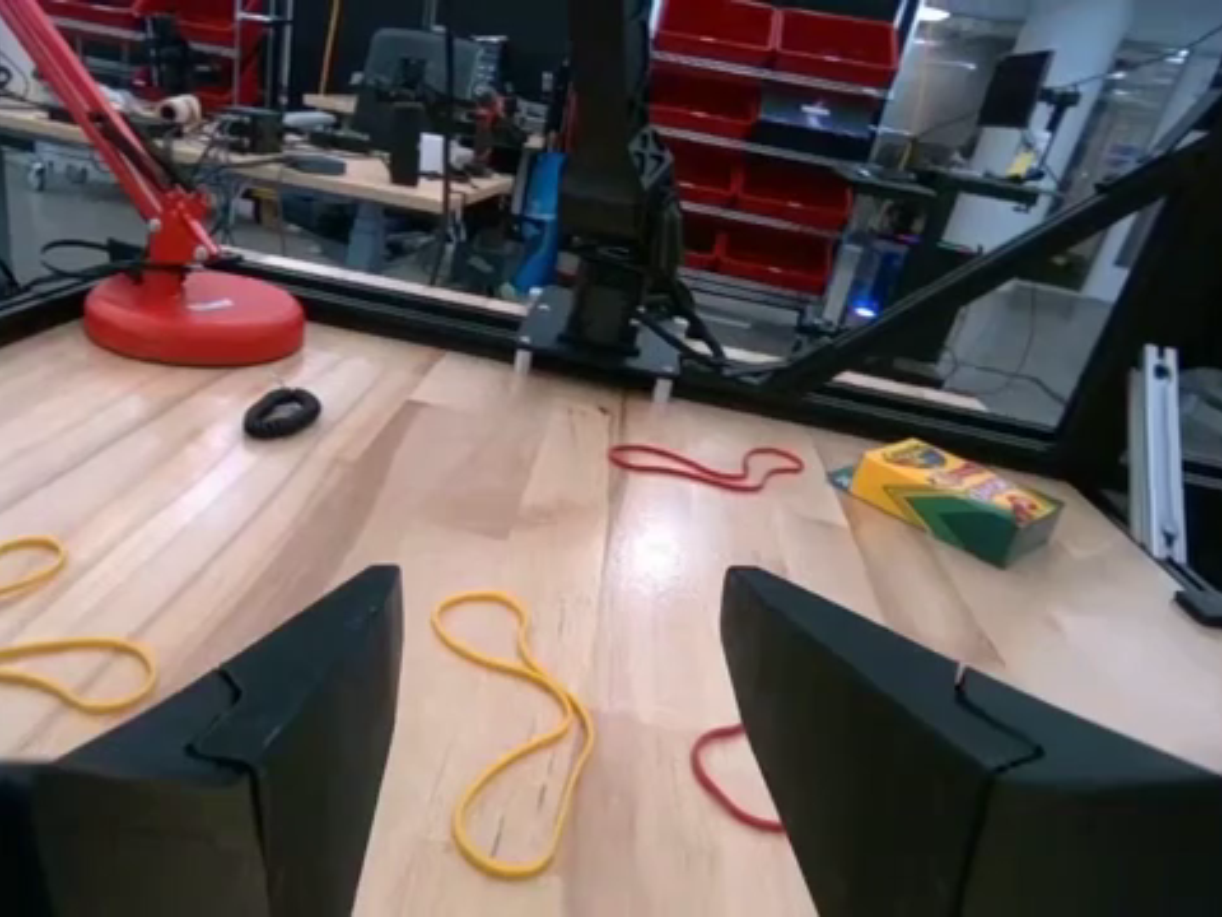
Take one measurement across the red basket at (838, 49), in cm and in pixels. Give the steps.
Physical span ≈ 49.1 cm
Edge pixels: (779, 40), (897, 57)
Span in the image = √((897 - 779)² + (57 - 40)²) = 119 px
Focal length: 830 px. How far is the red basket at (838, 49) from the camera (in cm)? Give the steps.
Distance = focal length × physical span / span in the image = 830 × 49.1 / 119 = 342.5 cm
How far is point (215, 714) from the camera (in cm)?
6.7
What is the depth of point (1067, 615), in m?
0.42
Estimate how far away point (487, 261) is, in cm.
203.6
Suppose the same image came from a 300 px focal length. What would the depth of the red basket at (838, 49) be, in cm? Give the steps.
Distance = focal length × physical span / span in the image = 300 × 49.1 / 119 = 123.8 cm
